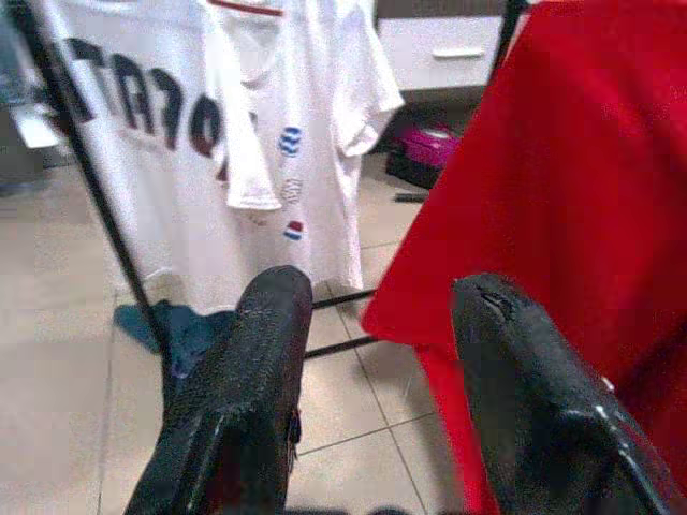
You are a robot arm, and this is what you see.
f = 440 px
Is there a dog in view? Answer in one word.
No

Could you tell me how far apart the hanging white T-shirts seen at [215, 129] and the surface at [252, 346] really are in centimetres? Just the number.
51.7

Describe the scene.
White T-shirts hang from a rack with thin black bars, with a large piece of red fabric on the right. Two dark gripper fingers reach in from the bottom over a beige tiled floor. A white drawer and a bright pink item are in the background.

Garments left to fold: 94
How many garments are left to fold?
There are 94 garments left to fold.

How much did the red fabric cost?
Can't tell from the photo.

Distance of the hanging white T-shirts seen at [215, 129] from the lens in centimetres? Just the number.
53.4

